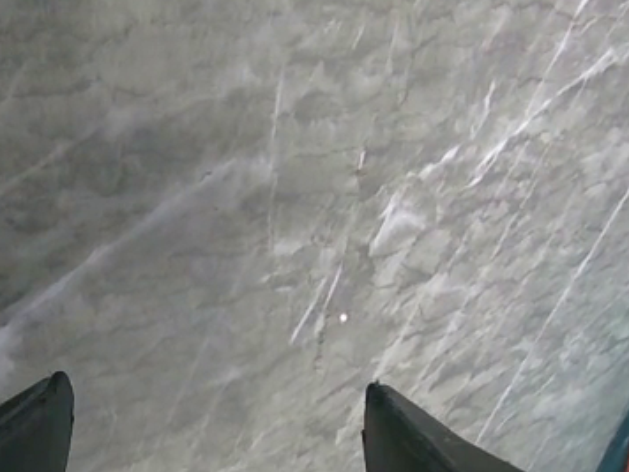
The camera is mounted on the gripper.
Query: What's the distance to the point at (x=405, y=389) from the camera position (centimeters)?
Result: 28.7
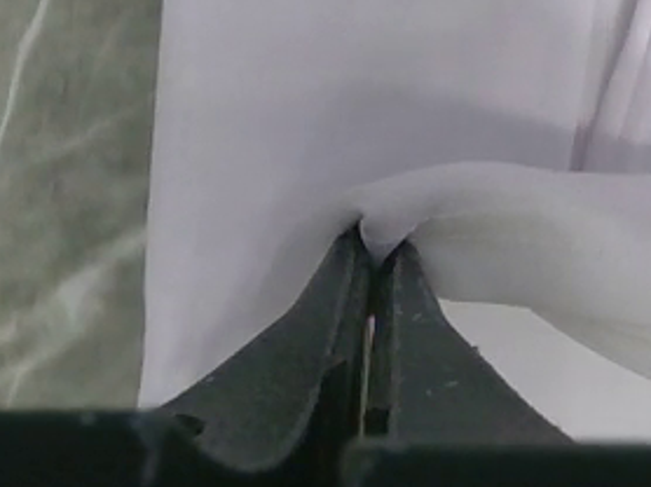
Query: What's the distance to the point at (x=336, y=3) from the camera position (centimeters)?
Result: 21.9
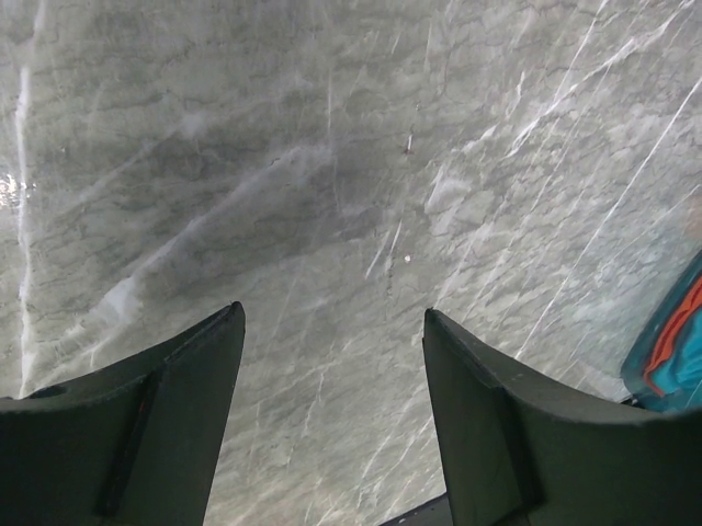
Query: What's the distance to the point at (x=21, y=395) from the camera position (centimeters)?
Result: 15.0
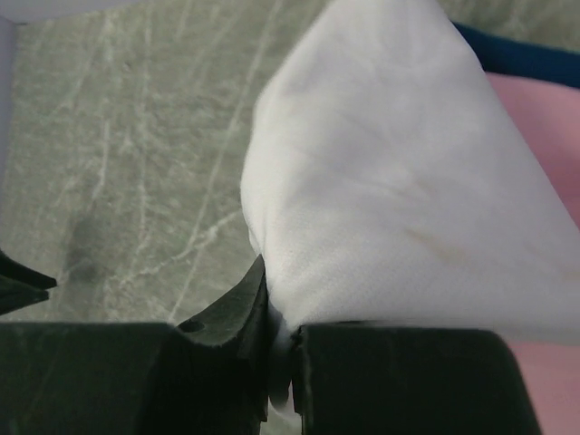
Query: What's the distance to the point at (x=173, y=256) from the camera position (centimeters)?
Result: 43.8
